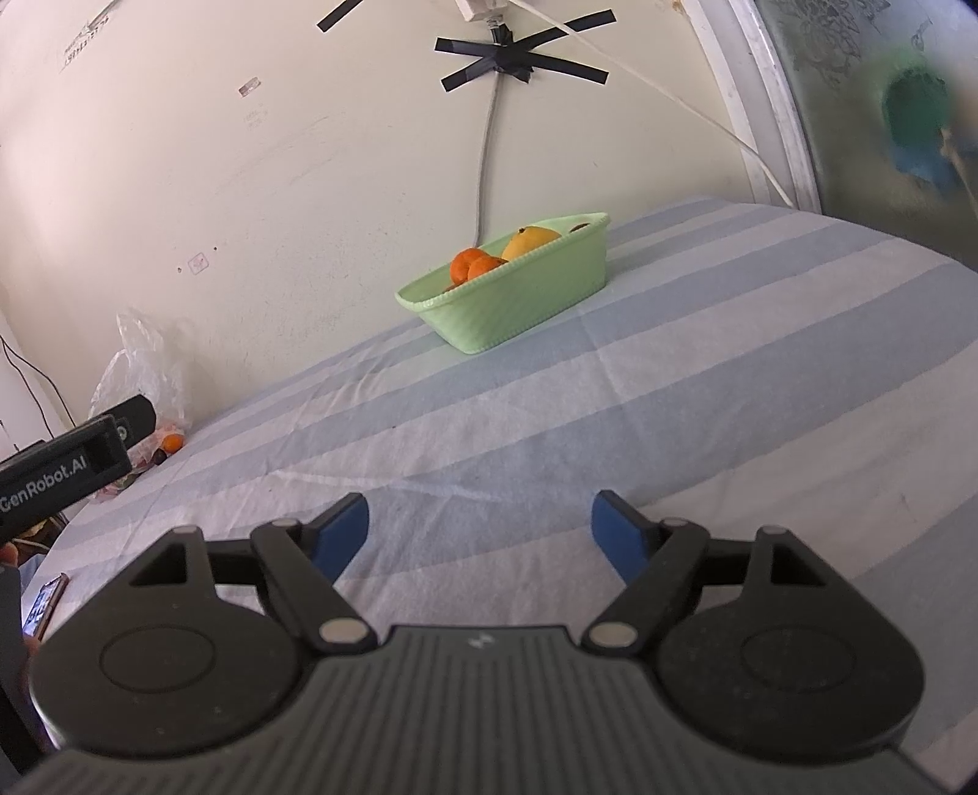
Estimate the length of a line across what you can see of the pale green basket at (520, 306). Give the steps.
Real span ≈ 14.7 cm
Opposite edges: (428, 324), (606, 241)
Span in pixels = √((606 - 428)² + (324 - 241)²) = 196 px
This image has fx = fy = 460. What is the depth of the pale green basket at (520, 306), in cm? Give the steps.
Depth = focal length · real span / span in pixels = 460 · 14.7 / 196 = 34.5 cm
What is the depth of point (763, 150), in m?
0.429
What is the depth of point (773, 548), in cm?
7.4
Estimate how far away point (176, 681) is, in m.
0.039
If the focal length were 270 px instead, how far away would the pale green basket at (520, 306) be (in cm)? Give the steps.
Depth = focal length · real span / span in pixels = 270 · 14.7 / 196 = 20.2 cm
